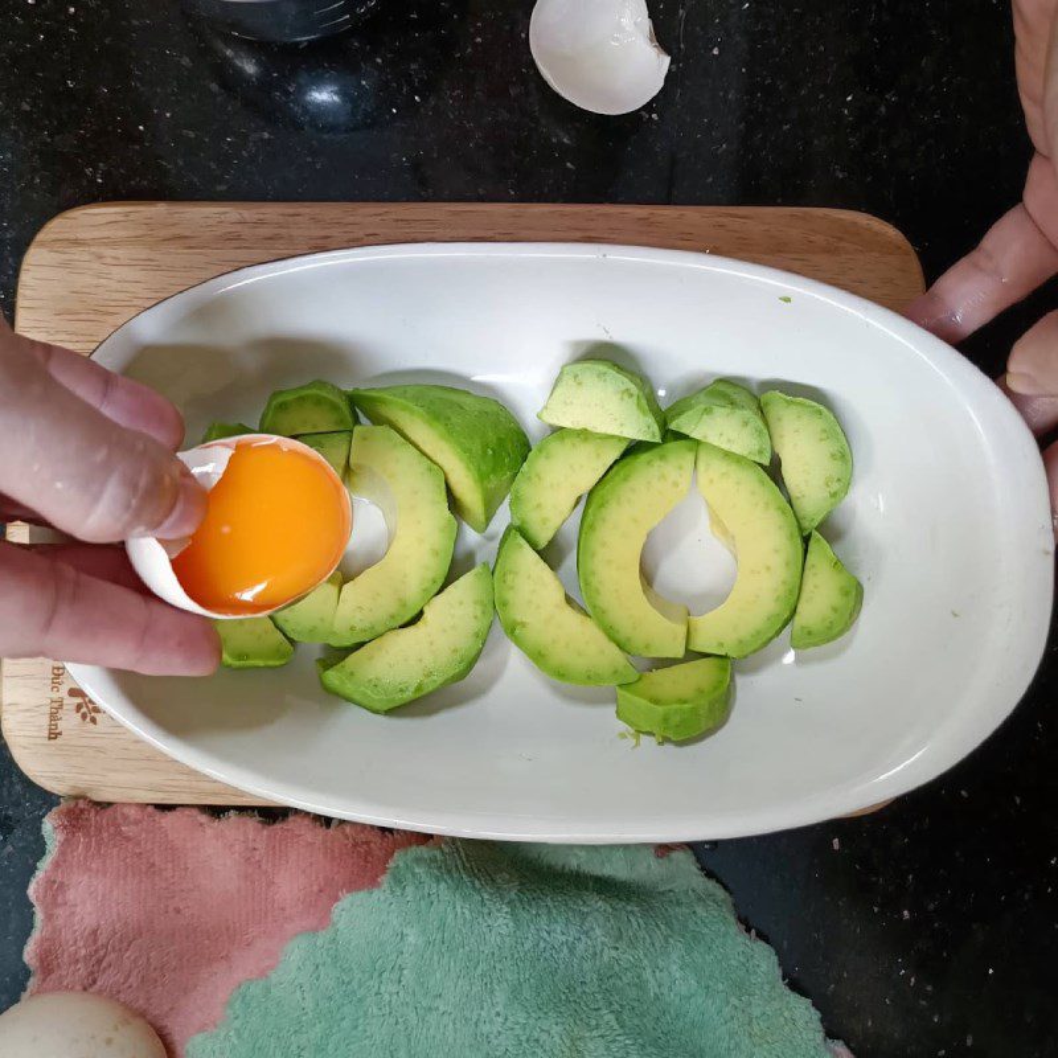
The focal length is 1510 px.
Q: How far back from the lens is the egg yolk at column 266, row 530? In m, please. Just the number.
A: 0.346
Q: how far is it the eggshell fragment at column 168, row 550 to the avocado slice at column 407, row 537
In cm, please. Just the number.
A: 6.4
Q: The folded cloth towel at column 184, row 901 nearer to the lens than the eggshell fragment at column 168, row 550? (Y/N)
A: N.
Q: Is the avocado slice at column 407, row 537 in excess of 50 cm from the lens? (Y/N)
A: N.
